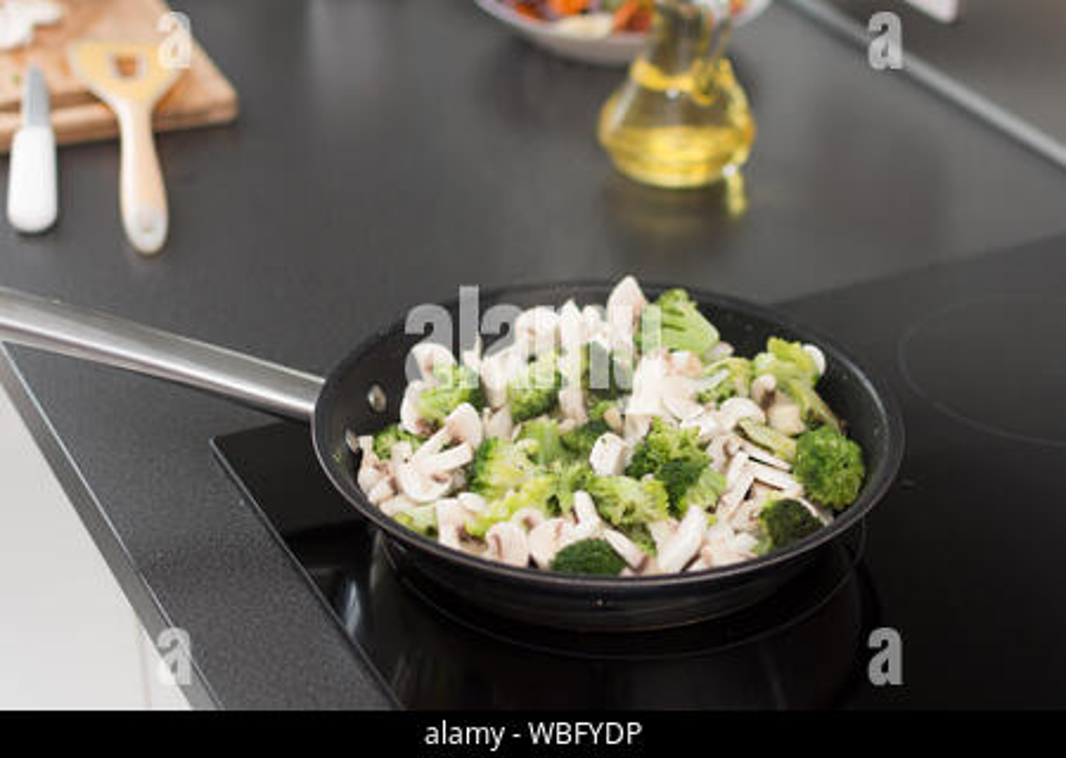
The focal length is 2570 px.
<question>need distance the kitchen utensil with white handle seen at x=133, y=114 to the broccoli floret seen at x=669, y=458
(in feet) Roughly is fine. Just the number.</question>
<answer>2</answer>
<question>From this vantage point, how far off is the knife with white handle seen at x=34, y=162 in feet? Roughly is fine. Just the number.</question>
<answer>5</answer>
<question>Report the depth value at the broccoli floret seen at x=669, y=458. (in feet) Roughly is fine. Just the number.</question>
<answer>4</answer>
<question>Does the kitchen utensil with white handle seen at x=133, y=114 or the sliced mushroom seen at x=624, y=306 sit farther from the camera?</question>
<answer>kitchen utensil with white handle</answer>
